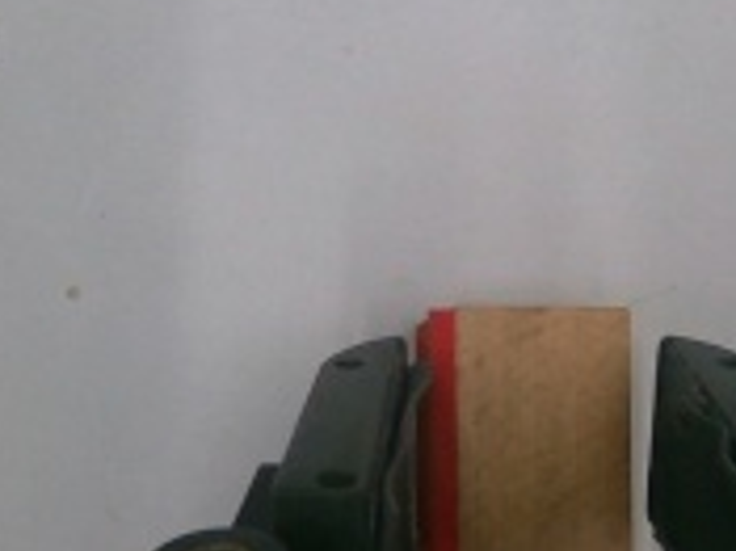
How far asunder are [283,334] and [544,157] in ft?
0.134

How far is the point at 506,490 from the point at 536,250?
4.2 cm

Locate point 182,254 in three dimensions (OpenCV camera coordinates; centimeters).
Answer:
(-2.4, -0.2, 12.2)

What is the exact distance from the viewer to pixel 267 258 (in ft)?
0.397

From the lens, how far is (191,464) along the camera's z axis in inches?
4.69

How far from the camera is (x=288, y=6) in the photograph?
0.124 metres

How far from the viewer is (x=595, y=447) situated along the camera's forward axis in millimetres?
85

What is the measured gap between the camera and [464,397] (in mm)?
86

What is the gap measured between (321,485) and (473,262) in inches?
2.22

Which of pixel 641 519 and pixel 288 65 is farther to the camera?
pixel 288 65

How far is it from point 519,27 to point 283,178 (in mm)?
37

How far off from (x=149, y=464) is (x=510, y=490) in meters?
0.054

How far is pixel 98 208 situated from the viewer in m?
0.123

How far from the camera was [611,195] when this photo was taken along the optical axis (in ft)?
0.389

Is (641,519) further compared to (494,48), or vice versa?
(494,48)

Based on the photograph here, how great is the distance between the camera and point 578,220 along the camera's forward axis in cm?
11.9

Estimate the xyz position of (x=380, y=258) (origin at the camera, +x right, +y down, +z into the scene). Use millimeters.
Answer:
(2, -2, 120)

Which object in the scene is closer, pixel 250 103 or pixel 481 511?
pixel 481 511

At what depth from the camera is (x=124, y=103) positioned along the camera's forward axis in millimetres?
124

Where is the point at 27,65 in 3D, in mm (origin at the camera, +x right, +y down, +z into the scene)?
(-43, -27, 125)
